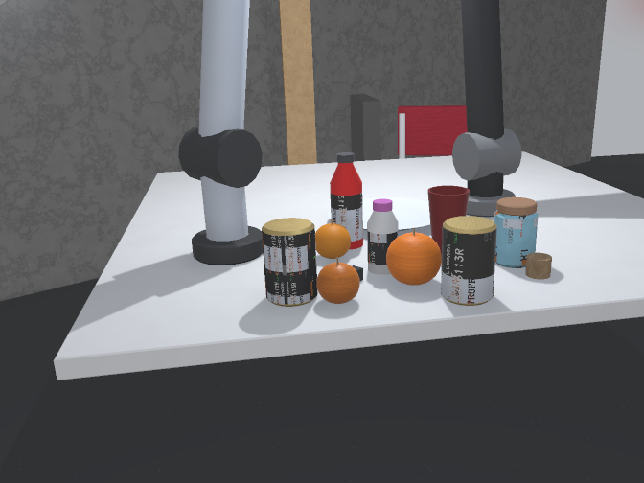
Operator: Estimate the true distance between the can near x=289, y=261 and the jar near x=515, y=231. No need to be exact.
Robot: About 0.36 m
Operator: How far off is the can near x=289, y=261 from whoever took this picture? No need to be exact.
Robot: About 0.85 m
Operator: Tell me the distance from the camera to the point at x=570, y=272. No need to be exact.
Robot: About 0.95 m
Operator: Are the camera and the jar near x=515, y=231 less than 1.9 m apart? True or false?
Robot: True
Operator: Need to know the nearer one: the point at x=144, y=416 or the cylinder near x=539, y=265.
Robot: The cylinder near x=539, y=265
